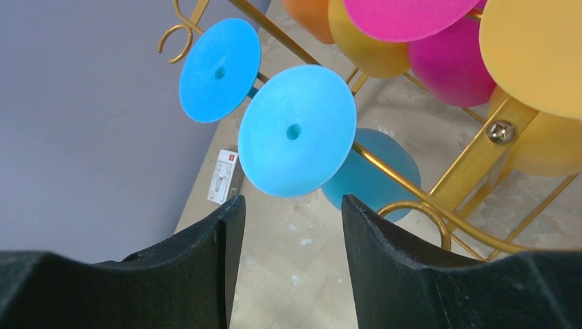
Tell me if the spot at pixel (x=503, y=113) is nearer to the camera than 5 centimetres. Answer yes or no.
no
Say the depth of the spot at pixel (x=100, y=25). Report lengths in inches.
18.6 inches
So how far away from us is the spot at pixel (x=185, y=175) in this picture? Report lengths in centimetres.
71.0 centimetres
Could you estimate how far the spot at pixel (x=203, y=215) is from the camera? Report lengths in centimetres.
66.7 centimetres
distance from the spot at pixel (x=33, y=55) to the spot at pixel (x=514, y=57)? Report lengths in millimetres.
576 millimetres
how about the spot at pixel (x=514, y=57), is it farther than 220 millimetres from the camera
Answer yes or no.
no
